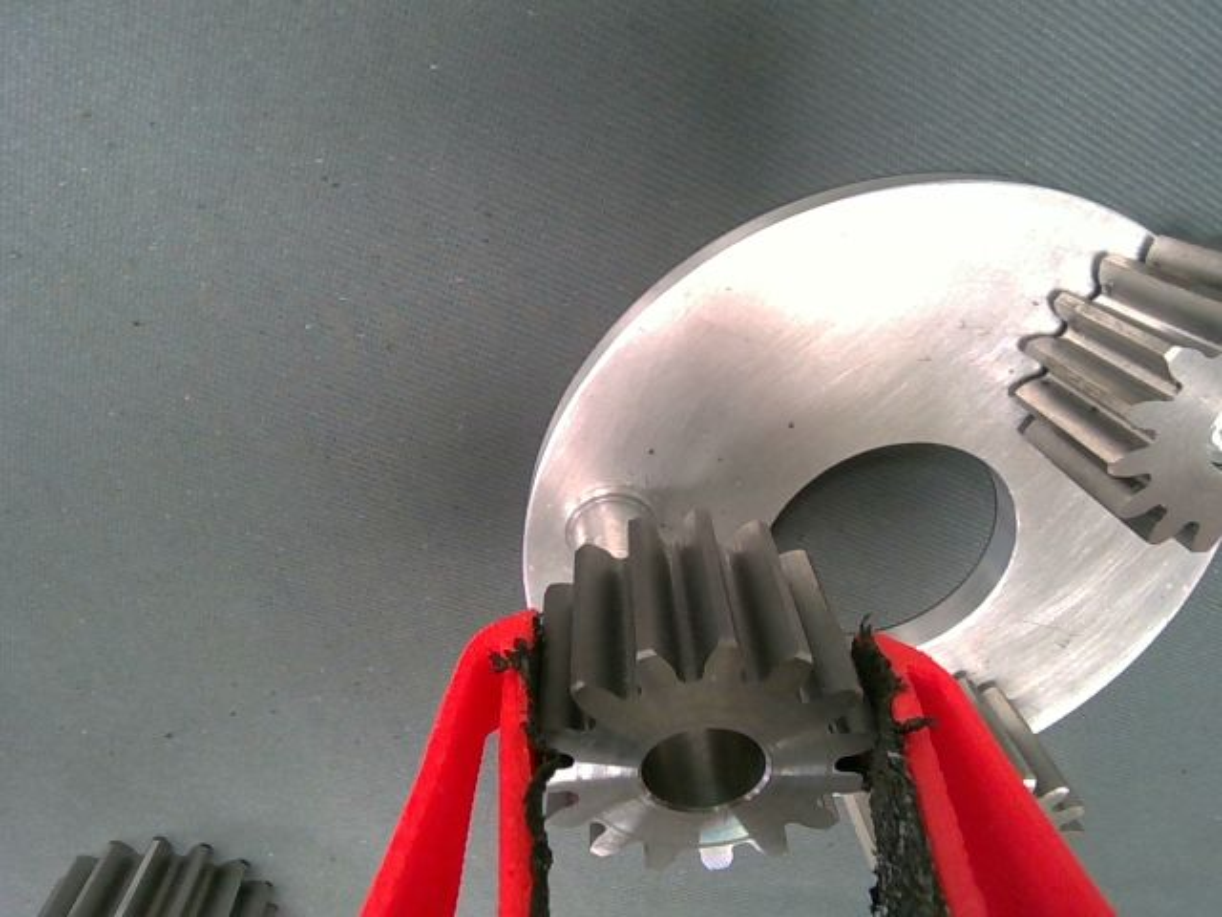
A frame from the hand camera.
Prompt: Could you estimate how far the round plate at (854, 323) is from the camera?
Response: Relative to the camera, the round plate at (854, 323) sits at a depth of 11.9 centimeters.

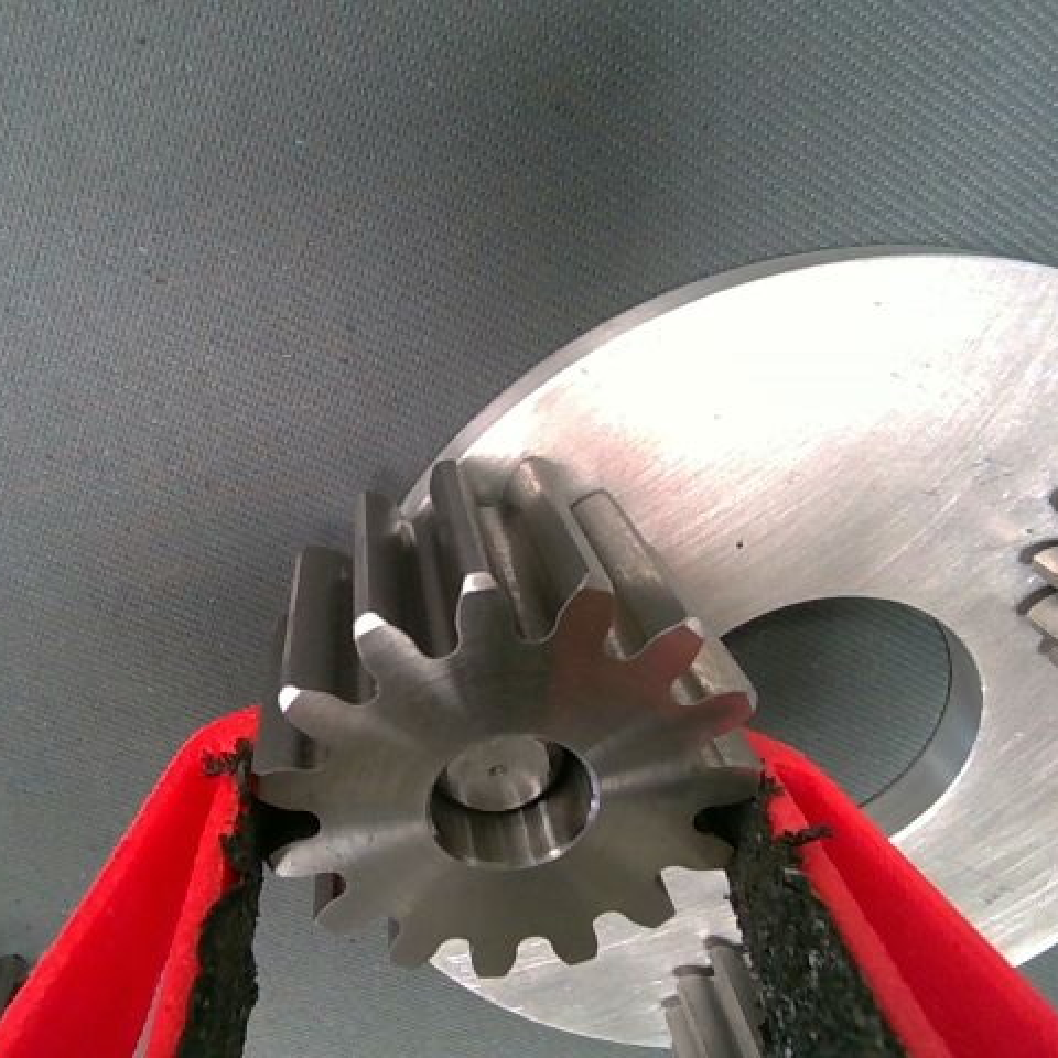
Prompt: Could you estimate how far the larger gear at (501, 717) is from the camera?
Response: Relative to the camera, the larger gear at (501, 717) sits at a depth of 7.6 centimeters.

